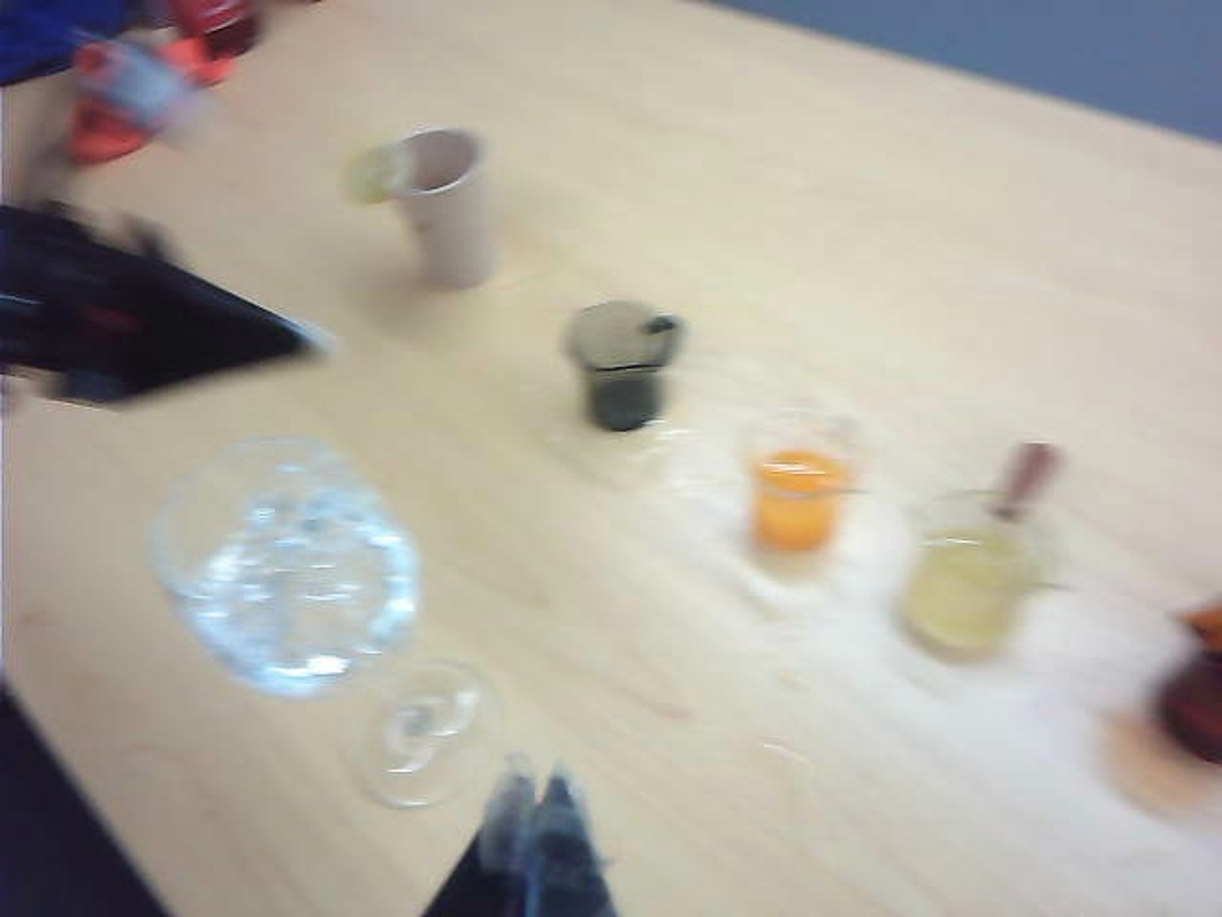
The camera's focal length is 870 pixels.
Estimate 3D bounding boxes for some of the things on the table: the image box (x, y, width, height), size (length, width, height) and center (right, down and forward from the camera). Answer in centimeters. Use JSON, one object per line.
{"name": "glass of orange liquid", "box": [745, 407, 114, 145], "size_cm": [10.6, 6.4, 5.1], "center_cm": [11.0, -0.2, 48.6]}

